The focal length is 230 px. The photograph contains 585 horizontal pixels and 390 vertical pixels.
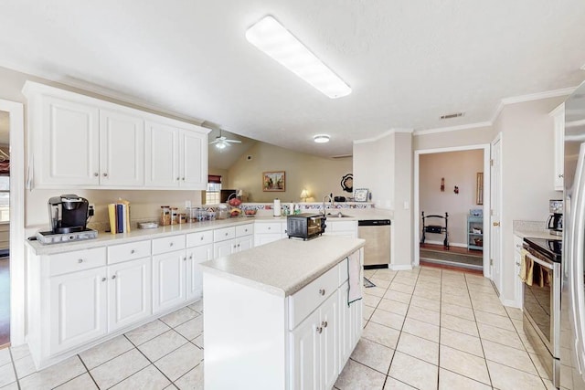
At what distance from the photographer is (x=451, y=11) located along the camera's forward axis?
1391mm

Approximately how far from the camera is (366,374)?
170 centimetres

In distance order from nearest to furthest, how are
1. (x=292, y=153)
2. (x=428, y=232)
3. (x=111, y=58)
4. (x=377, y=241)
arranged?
1. (x=111, y=58)
2. (x=377, y=241)
3. (x=428, y=232)
4. (x=292, y=153)

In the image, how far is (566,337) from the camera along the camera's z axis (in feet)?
3.58

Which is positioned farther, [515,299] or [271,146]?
[271,146]

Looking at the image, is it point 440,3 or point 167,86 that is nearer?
point 440,3

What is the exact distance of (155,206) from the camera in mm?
3020

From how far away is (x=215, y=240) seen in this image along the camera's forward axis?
2.96 m

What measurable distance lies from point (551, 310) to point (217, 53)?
9.95 ft

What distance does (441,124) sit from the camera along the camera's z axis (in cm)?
369

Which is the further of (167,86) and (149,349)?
(167,86)

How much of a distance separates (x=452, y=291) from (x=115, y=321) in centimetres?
384

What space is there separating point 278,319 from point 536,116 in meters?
3.53

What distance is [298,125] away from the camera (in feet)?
12.6

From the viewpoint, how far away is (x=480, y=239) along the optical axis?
5188mm

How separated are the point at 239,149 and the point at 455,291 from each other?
7.26m

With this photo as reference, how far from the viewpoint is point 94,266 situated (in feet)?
6.42

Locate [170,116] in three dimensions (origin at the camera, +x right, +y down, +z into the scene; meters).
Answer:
(-1.66, -1.07, 3.16)

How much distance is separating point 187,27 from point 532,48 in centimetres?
253

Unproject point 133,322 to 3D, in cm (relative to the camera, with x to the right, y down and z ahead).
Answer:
(-151, 122, 222)

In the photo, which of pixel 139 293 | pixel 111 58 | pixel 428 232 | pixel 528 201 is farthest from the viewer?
pixel 428 232

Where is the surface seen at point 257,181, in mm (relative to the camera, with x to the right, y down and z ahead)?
(-1316, -513, 8680)

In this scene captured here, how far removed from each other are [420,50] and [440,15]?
36cm
